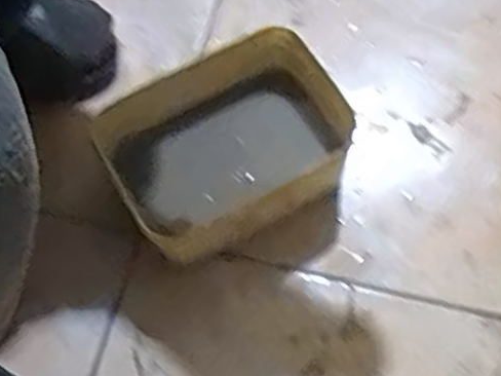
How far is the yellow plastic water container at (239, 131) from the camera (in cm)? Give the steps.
Endpoints: (123, 202), (336, 84)
Actual span ~ 21.0 cm
Span in pixels = sqrt((336 - 123)**2 + (202 - 84)**2) = 244 px
Focal length ~ 770 px
Distance = focal length * actual span / span in pixels = 770 * 21.0 / 244 = 66.3 cm
